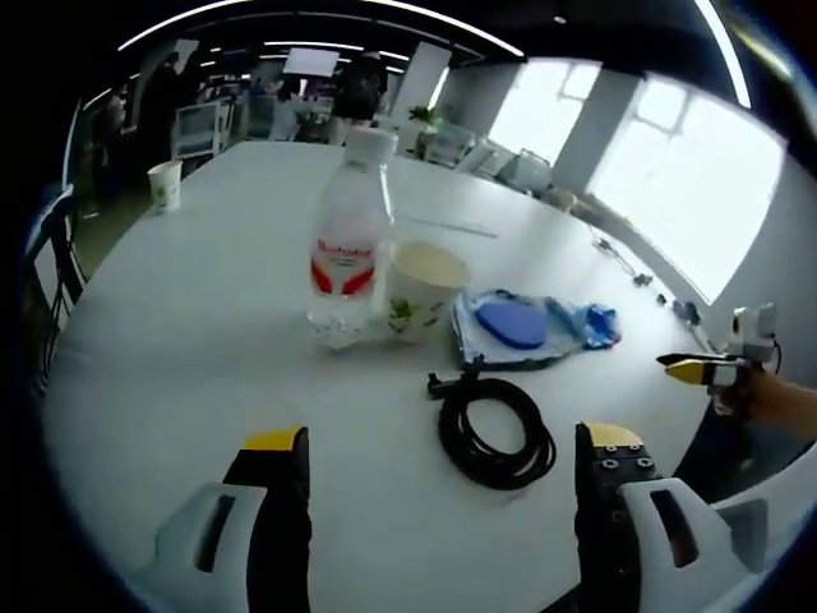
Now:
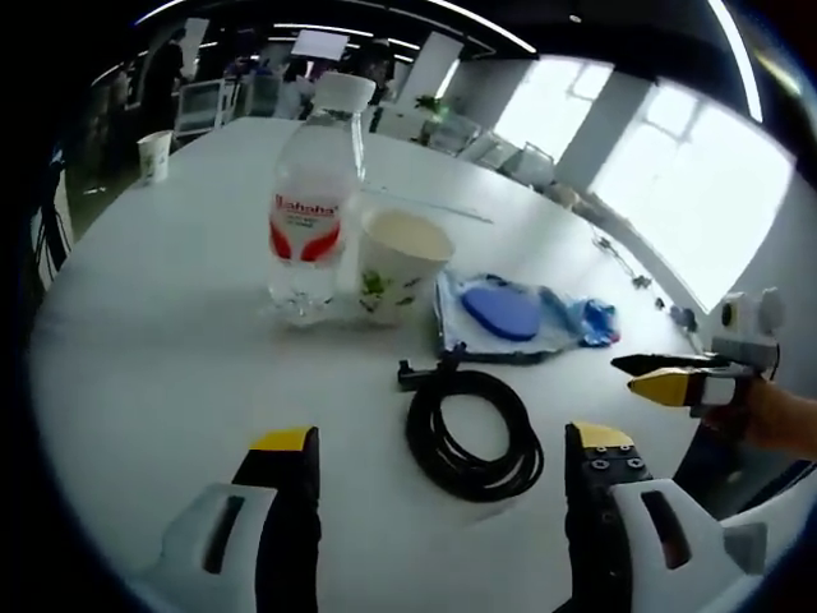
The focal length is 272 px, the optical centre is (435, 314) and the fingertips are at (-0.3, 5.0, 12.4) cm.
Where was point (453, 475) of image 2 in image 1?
[480, 468]
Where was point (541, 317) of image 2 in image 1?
[547, 326]
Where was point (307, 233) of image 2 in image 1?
[346, 271]
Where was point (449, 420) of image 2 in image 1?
[474, 422]
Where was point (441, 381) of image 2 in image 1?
[465, 389]
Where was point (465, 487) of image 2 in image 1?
[490, 477]
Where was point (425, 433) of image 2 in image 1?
[455, 434]
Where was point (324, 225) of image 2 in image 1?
[362, 264]
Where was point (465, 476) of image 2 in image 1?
[490, 468]
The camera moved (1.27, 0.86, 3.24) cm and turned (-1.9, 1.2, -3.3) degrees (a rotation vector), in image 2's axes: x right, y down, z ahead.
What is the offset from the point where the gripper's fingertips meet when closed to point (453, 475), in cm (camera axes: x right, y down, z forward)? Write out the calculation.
Same point in image 1: (480, 468)
Lens distortion: too large to triangulate
Estimated depth: about 15.2 cm
Right of the camera: about 1.2 cm
Down from the camera: about 10.3 cm
From the fingertips = (right, down, depth) - fingertips = (1.2, 10.3, 15.2) - (-0.3, 5.0, 12.4) = (1.5, 5.3, 2.8) cm
Would closing now pinch that exact spot? no
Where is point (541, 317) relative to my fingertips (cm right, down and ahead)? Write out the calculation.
Same point in image 1: (547, 326)
Lens distortion: small
With the camera's turn undone = (547, 326) rotated by (1.9, -1.2, 3.3) degrees = (540, 323)
Shift in y = 323 - 317 = 6 px, too small to triangulate
Estimated depth: about 33.3 cm
Right of the camera: about 13.8 cm
Down from the camera: about 0.3 cm
From the fingertips = (right, down, depth) - fingertips = (13.8, 0.3, 33.3) - (-0.3, 5.0, 12.4) = (14.1, -4.7, 20.9) cm
Would closing now pinch that exact spot? no
